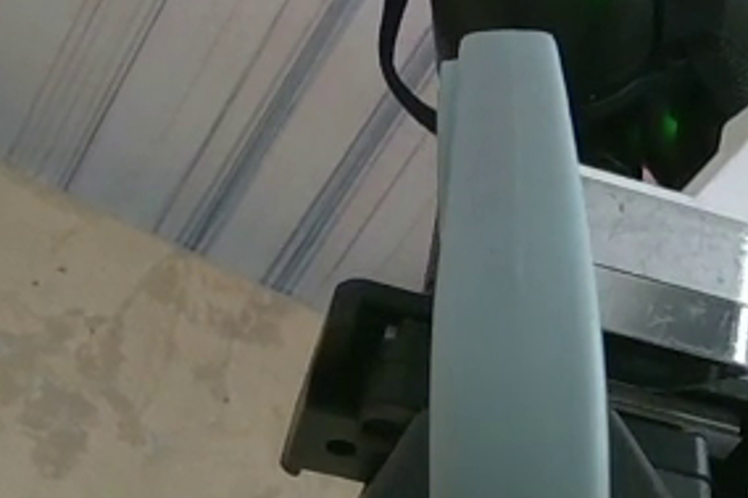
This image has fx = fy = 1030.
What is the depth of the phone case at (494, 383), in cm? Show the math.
Physical size ≈ 1.3 cm
Edges: (429, 385), (603, 382)
Size in the image = sqrt((603 - 429)^2 + (385 - 382)^2) = 174 px
Distance = focal length * physical size / size in the image = 1030 * 1.3 / 174 = 7.7 cm
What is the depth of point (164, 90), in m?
0.751
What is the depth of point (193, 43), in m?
0.737
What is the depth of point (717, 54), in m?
0.264
